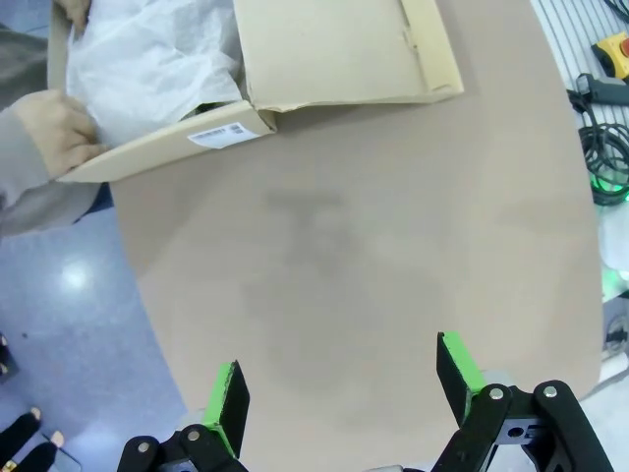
Prompt: Compute the depth of the box at column 344, row 50 in camera coordinates.
Response: 0.30 m

Prompt: What distance is there between the box at column 344, row 50 and the spot at pixel column 54, row 108?
Response: 0.28 m

Prompt: If you measured from the camera, would the spot at pixel column 184, row 205 or the spot at pixel column 54, row 108 be closer?
Response: the spot at pixel column 54, row 108

Prompt: If I drew a straight line from the spot at pixel column 430, row 200 to the spot at pixel column 314, row 398, how long would it be?
Response: 0.28 m

Prompt: Camera-to-spot at pixel column 314, row 398 range?
Response: 0.42 m

Prompt: Please give distance of the spot at pixel column 504, row 182 from the spot at pixel column 499, row 57.
Response: 0.16 m

